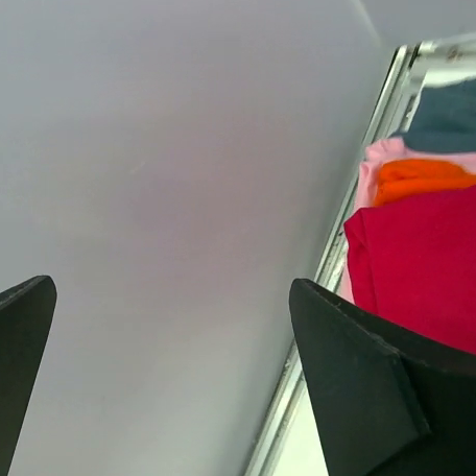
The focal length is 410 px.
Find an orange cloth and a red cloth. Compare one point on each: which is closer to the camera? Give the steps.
Orange cloth: at (403, 177), depth ≈ 32.9 cm
Red cloth: at (437, 257), depth ≈ 29.2 cm
Depths: 29.2 < 32.9
Answer: red cloth
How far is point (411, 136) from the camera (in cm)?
37.6
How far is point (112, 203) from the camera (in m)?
0.287
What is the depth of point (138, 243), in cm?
31.3
